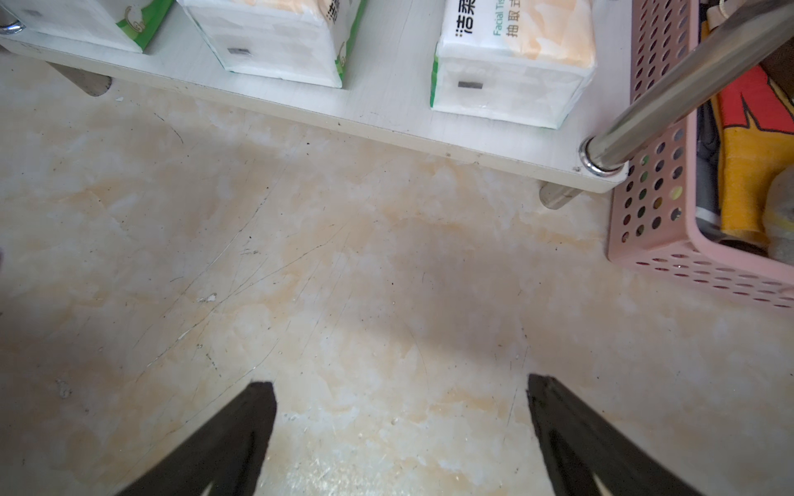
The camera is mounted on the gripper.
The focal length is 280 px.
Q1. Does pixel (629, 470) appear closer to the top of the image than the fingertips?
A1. no

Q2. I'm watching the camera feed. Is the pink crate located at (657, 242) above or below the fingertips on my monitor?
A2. above

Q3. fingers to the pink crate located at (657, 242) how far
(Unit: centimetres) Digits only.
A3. 20.8

